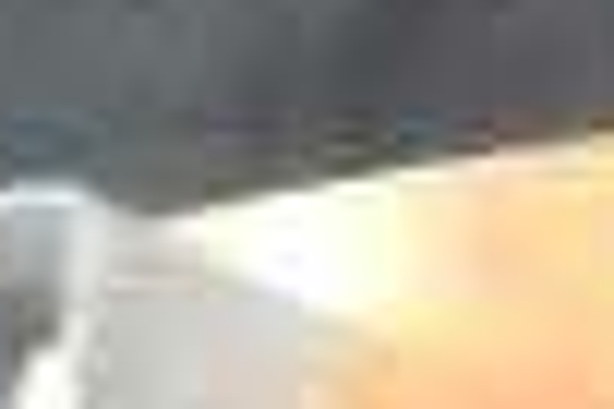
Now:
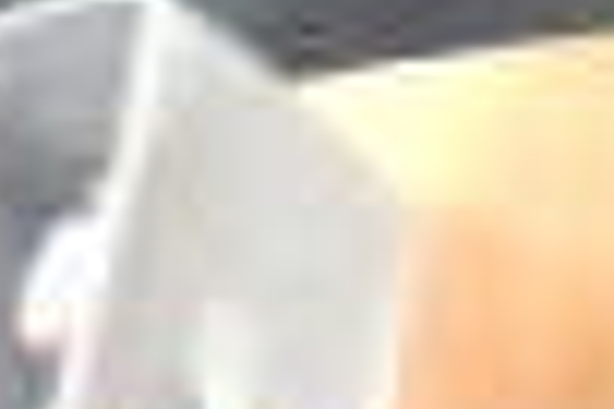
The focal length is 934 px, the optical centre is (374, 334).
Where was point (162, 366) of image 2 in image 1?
out of view
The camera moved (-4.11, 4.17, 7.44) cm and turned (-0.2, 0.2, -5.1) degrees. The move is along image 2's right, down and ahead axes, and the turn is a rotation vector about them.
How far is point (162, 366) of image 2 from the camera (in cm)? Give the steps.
Match in image 1: out of view, so can't triangulate
Depth by eye ≈ 26.5 cm
